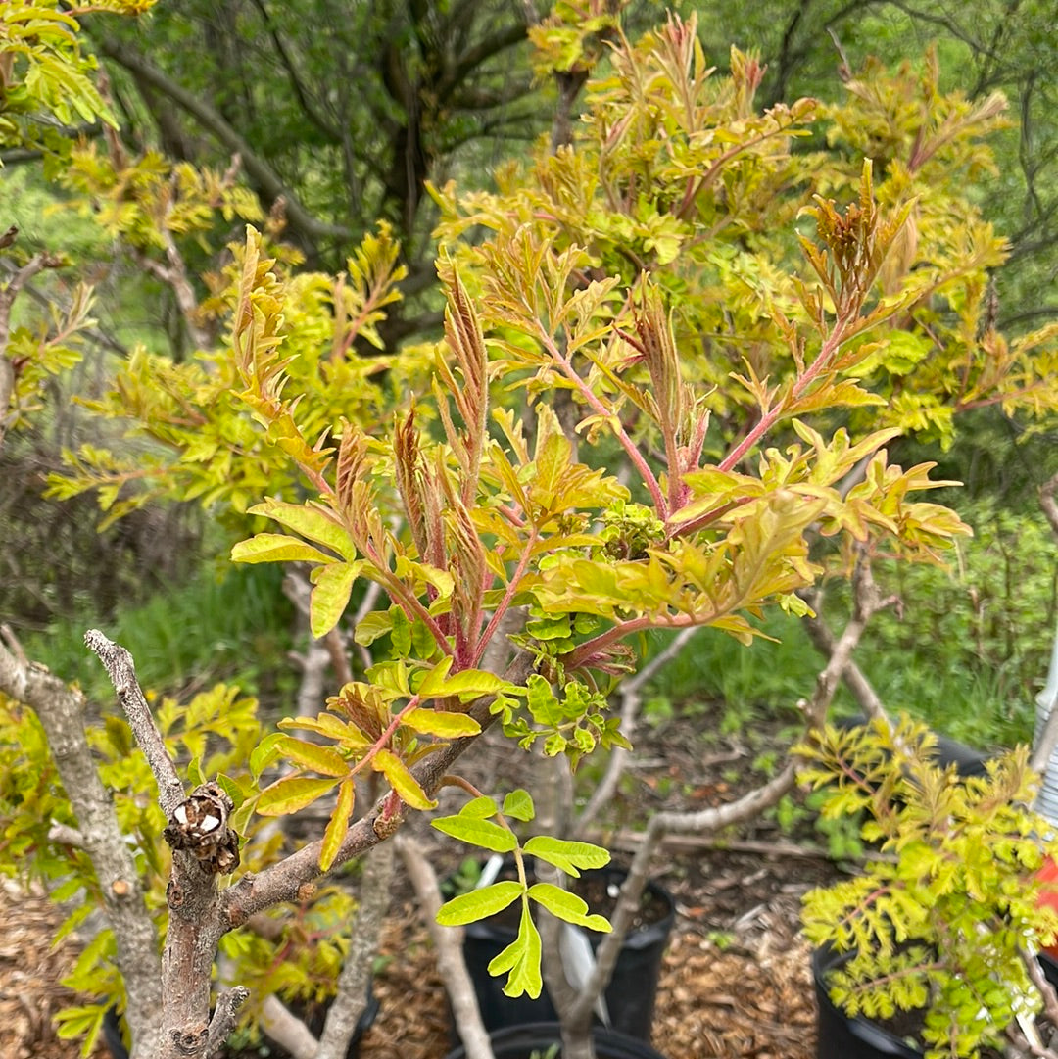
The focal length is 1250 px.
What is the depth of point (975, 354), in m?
1.173
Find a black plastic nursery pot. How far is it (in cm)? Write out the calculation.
Pixel: (622, 986)
Endpoints: (473, 984), (664, 950)
Size in pixels = √((664 - 473)² + (984 - 950)²) = 194 px
Actual size ≈ 22.7 cm
Distance from the camera = focal length × actual size / size in pixels = 1250 × 22.7 / 194 = 146.3 cm
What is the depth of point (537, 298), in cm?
78.4
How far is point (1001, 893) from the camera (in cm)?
100.0
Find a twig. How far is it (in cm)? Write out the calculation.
Pixel: (734, 808)
Endpoints: (562, 1015), (880, 596)
Size in pixels = √((880 - 562)² + (1015 - 596)²) = 526 px
Actual size ≈ 47.7 cm
Distance from the camera = focal length × actual size / size in pixels = 1250 × 47.7 / 526 = 113.4 cm
